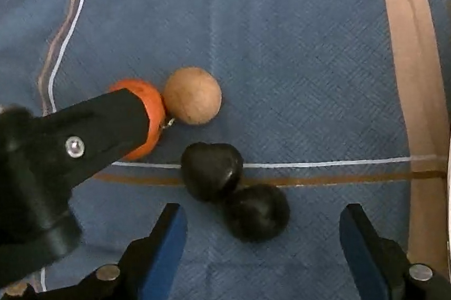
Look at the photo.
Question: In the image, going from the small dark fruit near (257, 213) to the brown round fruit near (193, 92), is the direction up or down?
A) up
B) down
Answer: A

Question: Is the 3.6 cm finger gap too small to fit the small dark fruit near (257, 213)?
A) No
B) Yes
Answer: A

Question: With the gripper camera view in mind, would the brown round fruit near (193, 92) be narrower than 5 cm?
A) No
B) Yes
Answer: B

